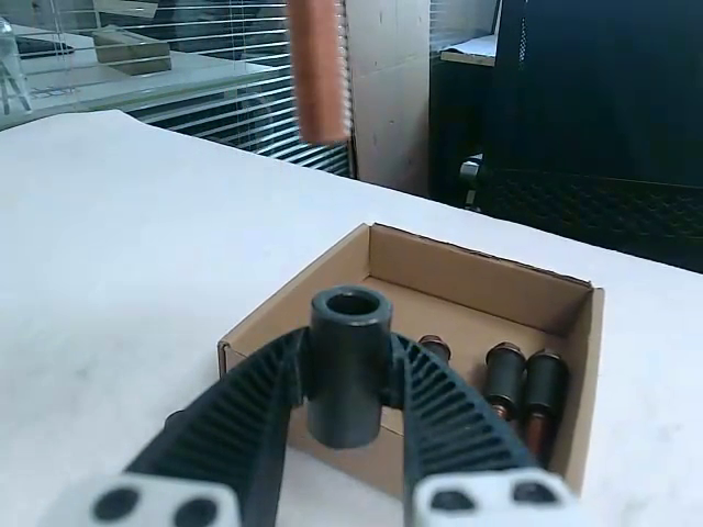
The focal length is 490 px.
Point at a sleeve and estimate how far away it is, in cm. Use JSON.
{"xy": [349, 331], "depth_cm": 11.2}
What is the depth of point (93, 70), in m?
0.848
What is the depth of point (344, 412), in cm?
12.1
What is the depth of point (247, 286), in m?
0.333
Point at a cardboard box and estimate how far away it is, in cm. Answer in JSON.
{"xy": [475, 278], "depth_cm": 31.4}
